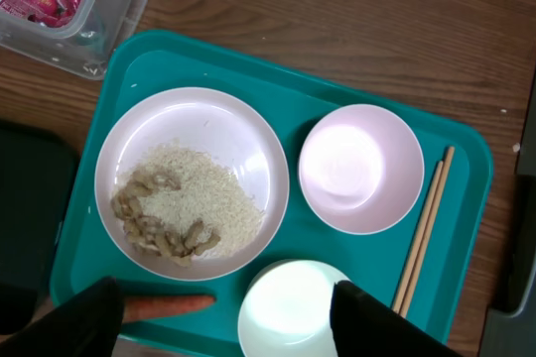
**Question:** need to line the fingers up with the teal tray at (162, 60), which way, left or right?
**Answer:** Left, no doubt.

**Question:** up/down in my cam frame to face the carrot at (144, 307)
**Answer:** Move the hand down.

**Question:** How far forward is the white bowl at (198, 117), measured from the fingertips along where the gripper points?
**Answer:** 0.245 m in the pointing direction.

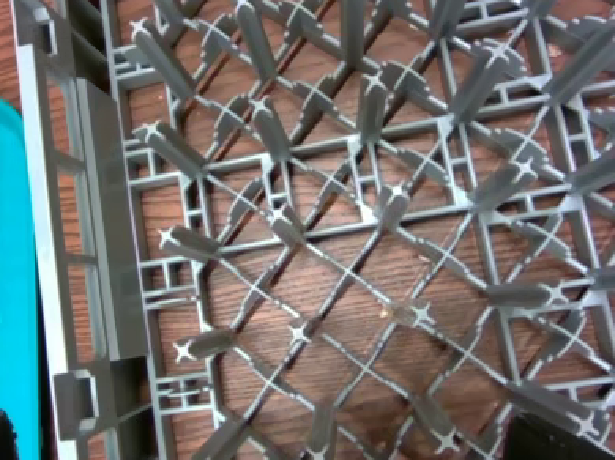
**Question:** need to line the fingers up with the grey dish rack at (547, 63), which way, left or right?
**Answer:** Right, no doubt.

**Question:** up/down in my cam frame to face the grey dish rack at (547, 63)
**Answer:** Move the hand up.

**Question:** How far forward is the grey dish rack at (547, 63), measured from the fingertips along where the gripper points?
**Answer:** 0.233 m in the pointing direction.

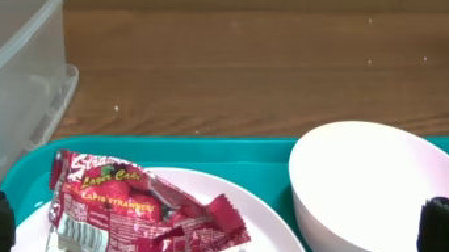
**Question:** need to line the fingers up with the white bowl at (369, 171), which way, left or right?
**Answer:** Right, no doubt.

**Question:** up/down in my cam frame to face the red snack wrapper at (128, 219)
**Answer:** Move the hand down.

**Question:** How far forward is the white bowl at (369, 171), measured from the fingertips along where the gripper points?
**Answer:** 0.181 m in the pointing direction.

